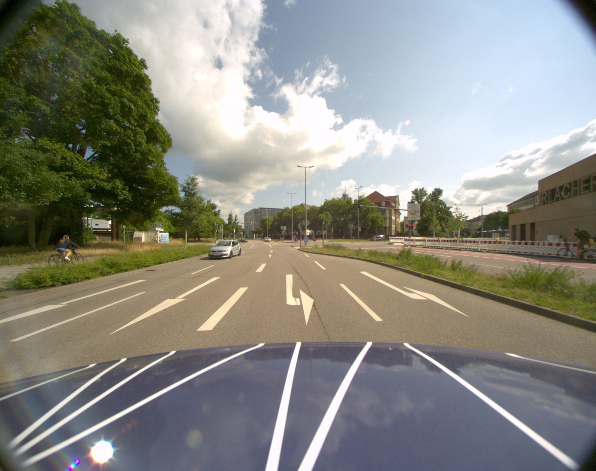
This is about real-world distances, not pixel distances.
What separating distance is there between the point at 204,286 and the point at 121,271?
5.24 metres

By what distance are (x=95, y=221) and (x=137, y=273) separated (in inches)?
3657

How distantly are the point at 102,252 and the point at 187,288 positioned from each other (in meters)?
15.8

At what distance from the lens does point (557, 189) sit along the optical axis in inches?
801

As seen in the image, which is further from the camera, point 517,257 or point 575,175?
point 575,175

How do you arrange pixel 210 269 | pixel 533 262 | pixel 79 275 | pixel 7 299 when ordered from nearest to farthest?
pixel 7 299
pixel 79 275
pixel 210 269
pixel 533 262

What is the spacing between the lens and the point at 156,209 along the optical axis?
22284 millimetres

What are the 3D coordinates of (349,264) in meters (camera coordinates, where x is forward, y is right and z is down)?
(11.74, 2.84, 1.48)

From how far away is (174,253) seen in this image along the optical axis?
48.5 ft

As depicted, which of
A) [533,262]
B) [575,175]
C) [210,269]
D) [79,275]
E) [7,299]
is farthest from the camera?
[575,175]

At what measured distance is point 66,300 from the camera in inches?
246

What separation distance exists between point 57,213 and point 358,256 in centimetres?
2204

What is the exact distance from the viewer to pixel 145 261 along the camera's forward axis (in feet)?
36.8

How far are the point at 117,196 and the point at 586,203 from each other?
3686 centimetres

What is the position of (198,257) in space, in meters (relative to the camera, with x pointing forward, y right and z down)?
(17.57, -8.44, 1.68)

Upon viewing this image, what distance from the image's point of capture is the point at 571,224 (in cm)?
1847

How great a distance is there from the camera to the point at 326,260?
1404 centimetres

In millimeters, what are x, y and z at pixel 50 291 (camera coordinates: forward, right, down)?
(6960, -8257, 1777)

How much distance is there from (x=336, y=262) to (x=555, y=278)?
8.36m

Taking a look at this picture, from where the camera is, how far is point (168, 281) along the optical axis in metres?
8.57

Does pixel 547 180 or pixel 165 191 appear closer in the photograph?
pixel 165 191

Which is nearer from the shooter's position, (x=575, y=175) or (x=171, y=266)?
(x=171, y=266)

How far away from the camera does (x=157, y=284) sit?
26.5 ft
